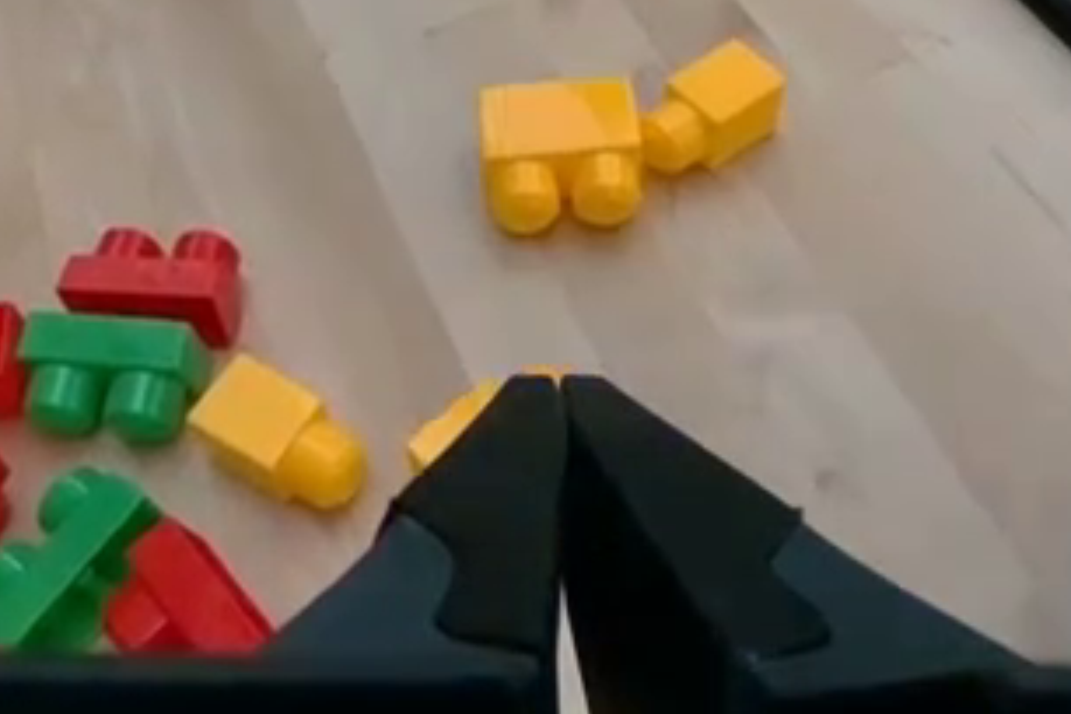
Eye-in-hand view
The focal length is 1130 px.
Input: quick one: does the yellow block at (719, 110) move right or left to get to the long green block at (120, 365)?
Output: Left
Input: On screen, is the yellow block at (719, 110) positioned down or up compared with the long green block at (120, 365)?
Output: Up
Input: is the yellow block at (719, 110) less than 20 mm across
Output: Nope
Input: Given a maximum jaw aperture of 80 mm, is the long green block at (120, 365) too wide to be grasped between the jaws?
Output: Nope
